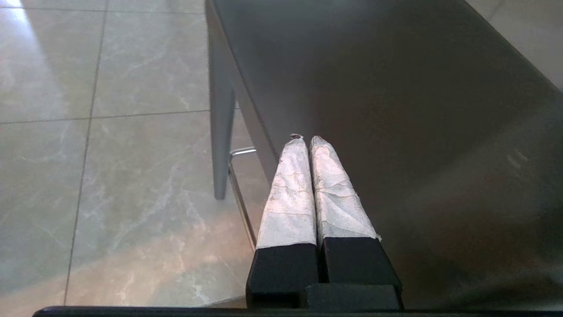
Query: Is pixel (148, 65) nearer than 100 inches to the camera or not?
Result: Yes
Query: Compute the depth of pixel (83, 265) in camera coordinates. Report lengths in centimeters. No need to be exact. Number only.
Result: 68
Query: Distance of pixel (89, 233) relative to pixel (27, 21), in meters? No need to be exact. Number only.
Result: 1.00
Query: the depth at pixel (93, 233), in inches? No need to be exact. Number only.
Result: 29
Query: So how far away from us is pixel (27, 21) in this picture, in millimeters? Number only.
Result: 1127
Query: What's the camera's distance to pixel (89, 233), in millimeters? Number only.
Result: 724
